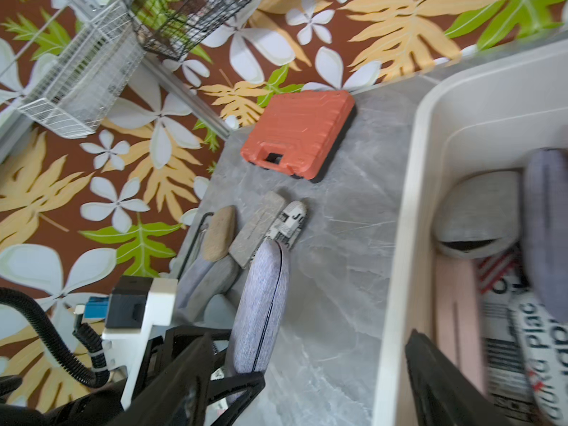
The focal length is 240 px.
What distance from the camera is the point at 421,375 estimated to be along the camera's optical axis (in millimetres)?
84

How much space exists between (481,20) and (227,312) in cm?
65.4

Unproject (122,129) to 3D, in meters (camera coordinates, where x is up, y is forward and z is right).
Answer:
(0.211, 0.694, -0.434)

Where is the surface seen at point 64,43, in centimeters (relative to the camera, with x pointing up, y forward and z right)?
(36.6, 60.2, -50.4)

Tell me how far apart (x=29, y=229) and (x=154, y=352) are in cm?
53.4

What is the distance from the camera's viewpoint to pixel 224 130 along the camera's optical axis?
0.897m

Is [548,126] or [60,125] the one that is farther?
[60,125]

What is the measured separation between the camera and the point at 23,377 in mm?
563

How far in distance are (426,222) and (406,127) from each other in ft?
0.964

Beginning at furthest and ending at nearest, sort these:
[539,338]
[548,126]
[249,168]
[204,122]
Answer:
[204,122] → [249,168] → [548,126] → [539,338]

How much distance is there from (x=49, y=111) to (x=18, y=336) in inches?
17.47

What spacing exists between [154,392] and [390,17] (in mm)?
571

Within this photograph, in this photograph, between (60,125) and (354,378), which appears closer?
(354,378)

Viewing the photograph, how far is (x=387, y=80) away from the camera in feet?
1.750

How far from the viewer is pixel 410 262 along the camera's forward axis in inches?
6.73

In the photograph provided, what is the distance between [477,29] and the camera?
15.47 inches

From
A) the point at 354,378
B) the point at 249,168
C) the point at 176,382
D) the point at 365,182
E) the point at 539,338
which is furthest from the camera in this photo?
the point at 249,168

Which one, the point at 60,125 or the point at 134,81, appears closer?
the point at 60,125

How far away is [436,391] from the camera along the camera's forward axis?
0.245 feet

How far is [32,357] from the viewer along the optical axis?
573 millimetres

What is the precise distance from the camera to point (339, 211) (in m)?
0.445

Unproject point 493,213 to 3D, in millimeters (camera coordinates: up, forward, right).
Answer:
(-1, 172, 159)

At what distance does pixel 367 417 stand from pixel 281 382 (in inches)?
5.46
